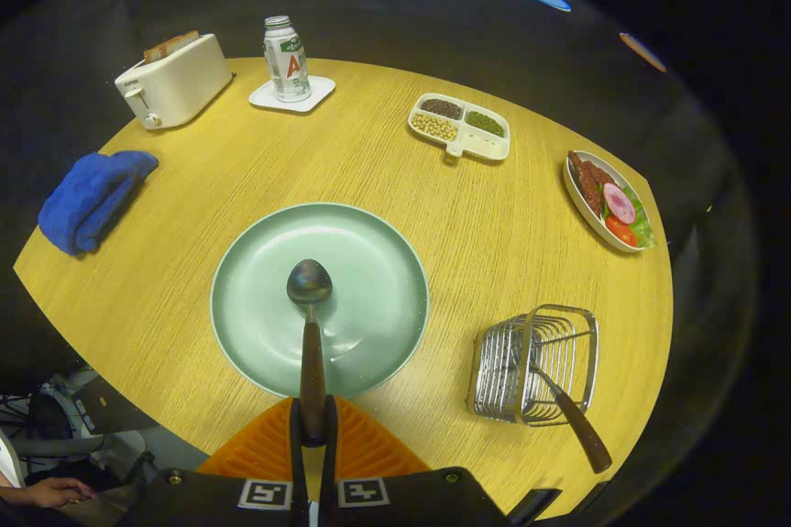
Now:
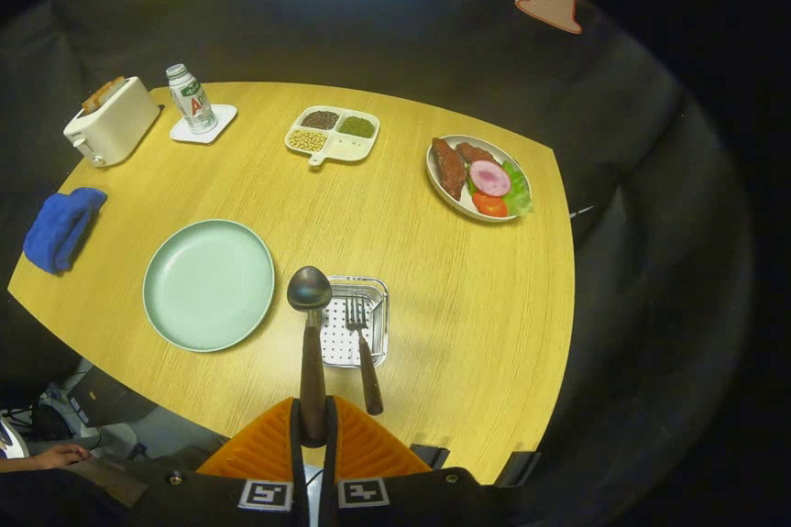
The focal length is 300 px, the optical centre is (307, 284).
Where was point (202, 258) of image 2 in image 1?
[305, 257]
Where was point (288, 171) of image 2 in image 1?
[416, 159]
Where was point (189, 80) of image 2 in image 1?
[291, 34]
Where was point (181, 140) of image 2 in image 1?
[264, 107]
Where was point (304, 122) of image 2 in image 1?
[425, 107]
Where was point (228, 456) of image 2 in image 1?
on the gripper
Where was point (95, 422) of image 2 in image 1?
[102, 430]
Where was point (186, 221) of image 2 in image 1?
[278, 202]
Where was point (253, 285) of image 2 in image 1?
[386, 304]
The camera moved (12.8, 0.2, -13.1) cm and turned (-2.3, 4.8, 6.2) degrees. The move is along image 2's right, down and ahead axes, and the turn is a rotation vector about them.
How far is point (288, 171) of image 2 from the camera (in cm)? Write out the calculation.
In image 1: (416, 159)
Lens distortion: too large to triangulate
Estimated depth ≈ 48.5 cm
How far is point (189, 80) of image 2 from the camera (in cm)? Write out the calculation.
In image 1: (291, 34)
Lens distortion: too large to triangulate
Estimated depth ≈ 40.4 cm
